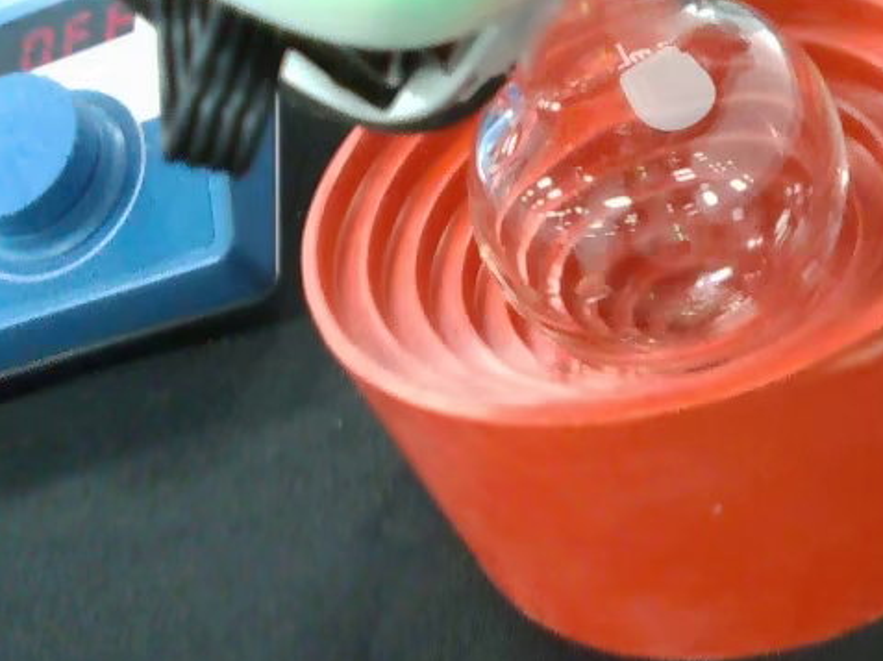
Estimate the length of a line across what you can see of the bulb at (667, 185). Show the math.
Actual span: about 4.7 cm
Opposite edges: (561, 344), (773, 29)
Span in pixels = sqrt((773 - 561)^2 + (344 - 29)^2) = 380 px
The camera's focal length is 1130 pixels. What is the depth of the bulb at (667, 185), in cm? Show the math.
Distance = focal length * actual span / span in pixels = 1130 * 4.7 / 380 = 14.0 cm
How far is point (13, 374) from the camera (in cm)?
22.6
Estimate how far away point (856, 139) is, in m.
0.16
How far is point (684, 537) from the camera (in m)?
0.13
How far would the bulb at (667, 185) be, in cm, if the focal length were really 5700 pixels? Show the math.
Distance = focal length * actual span / span in pixels = 5700 * 4.7 / 380 = 70.5 cm
